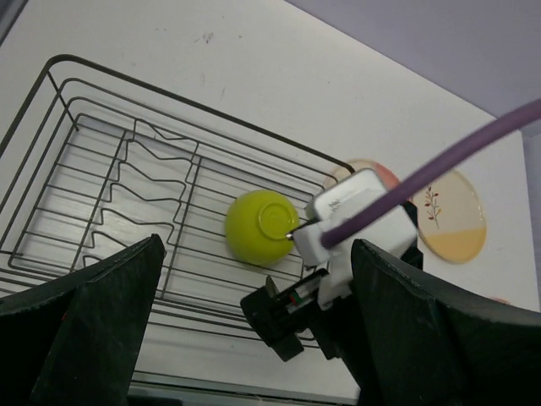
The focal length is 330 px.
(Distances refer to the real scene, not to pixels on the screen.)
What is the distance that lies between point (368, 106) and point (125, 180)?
494 mm

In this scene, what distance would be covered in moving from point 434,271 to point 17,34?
78.0cm

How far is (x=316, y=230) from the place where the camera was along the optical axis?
0.163 m

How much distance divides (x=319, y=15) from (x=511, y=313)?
75.0 cm

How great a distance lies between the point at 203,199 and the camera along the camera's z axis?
1.624 feet

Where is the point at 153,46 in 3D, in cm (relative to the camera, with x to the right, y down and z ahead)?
(-18.6, -25.5, 52.7)

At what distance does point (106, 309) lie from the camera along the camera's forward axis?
99 millimetres

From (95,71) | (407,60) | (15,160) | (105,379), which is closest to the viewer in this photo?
(105,379)

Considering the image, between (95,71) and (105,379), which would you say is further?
(95,71)

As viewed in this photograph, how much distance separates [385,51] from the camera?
2.422 ft

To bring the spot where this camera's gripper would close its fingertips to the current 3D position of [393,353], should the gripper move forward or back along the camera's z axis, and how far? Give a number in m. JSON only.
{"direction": "back", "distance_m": 0.049}

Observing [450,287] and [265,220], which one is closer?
[450,287]

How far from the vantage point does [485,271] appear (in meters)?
0.693

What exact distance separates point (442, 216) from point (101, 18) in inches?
28.03

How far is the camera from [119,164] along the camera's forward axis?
463 mm

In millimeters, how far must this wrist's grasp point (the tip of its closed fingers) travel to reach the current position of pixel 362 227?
49

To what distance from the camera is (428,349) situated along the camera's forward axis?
78mm

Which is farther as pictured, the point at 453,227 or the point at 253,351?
the point at 453,227

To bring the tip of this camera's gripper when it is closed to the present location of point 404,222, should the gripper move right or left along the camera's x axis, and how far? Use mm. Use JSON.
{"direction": "right", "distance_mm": 74}

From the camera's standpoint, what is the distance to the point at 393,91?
72.7 centimetres

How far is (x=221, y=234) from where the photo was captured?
0.486 metres

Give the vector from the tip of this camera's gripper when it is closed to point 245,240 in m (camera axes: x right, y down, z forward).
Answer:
(-0.026, 0.029, 0.289)

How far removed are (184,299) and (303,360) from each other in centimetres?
19.9

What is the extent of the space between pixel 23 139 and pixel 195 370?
37.2 centimetres

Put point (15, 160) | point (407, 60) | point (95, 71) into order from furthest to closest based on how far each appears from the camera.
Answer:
point (407, 60) > point (95, 71) > point (15, 160)

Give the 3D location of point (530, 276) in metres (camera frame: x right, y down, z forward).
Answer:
(0.595, 0.162, 0.746)

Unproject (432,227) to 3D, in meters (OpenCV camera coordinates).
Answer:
(0.326, 0.046, 0.658)
